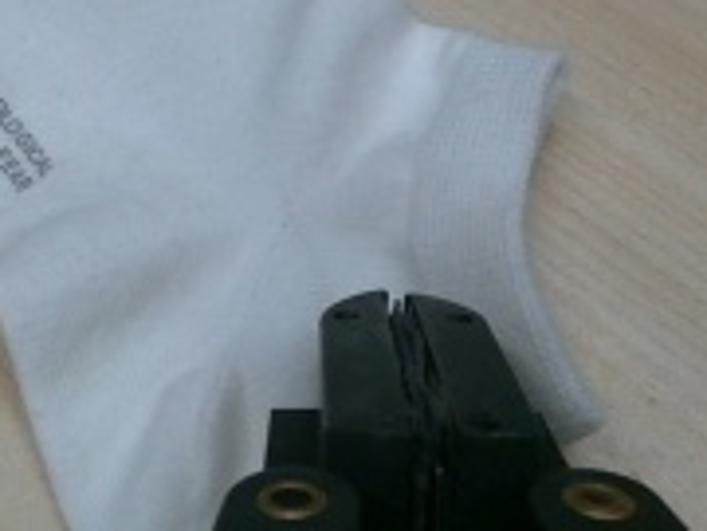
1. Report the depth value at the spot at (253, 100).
0.123 m
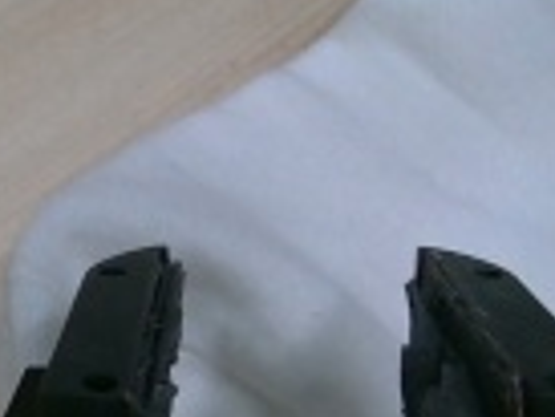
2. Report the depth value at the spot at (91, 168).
0.153 m
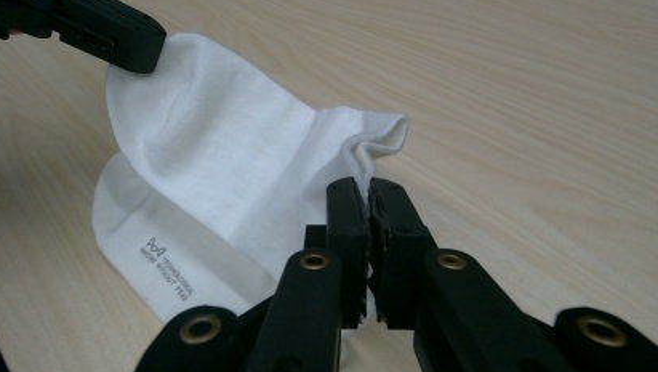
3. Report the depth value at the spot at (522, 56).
0.264 m
